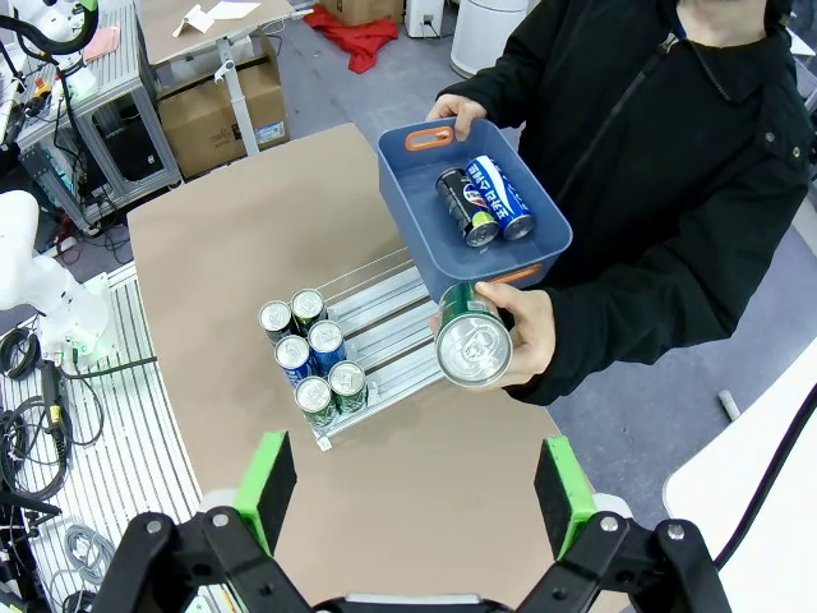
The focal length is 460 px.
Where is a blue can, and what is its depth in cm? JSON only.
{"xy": [515, 217], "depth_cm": 60.9}
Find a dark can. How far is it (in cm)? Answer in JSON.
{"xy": [464, 201], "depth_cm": 62.4}
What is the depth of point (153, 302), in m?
0.832
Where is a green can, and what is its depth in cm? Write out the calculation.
Location: (313, 392)
Edges: (301, 411), (331, 393)
Size in pixels = √((331 - 301)² + (411 - 393)²) = 35 px
Physical size ≈ 4.9 cm
Distance = focal length · physical size / size in pixels = 460 · 4.9 / 35 = 64.4 cm
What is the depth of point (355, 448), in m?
0.735
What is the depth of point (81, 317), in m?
0.846
